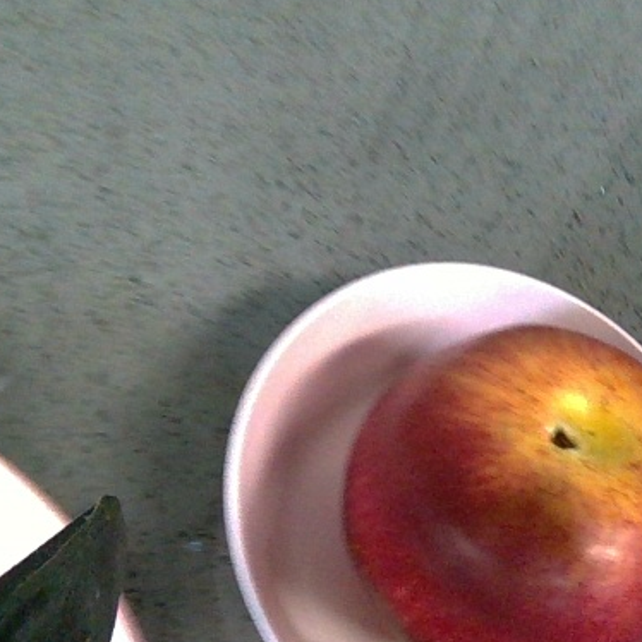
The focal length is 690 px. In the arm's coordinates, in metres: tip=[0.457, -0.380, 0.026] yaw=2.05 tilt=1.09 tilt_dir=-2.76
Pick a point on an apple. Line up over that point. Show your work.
Apple: pixel (522, 510)
Where the gripper would land: (302, 634)
Gap right in the picture ≈ 0.029 m
Gap up in the picture ≈ 0.011 m
Picture right, in the arm's axes = (cos(yaw), sin(yaw)) = (cos(2.05), sin(2.05)) = (-0.461, 0.887)
Picture up, in the arm's axes = (-sin(yaw), cos(yaw)) = (-0.887, -0.461)
Move = gap right * picture right + gap up * picture up = 0.029 * (-0.461, 0.887) + 0.011 * (-0.887, -0.461) = (-0.023, 0.021) m
Goal = tip + move = (0.457, -0.380) + (-0.023, 0.021) = (0.434, -0.359) m
Length of the move = sqrt((-0.023)^2 + 0.021^2) = 0.031 m
Lined up already (within 0.02 m)? 0.031 >= 0.02, so no
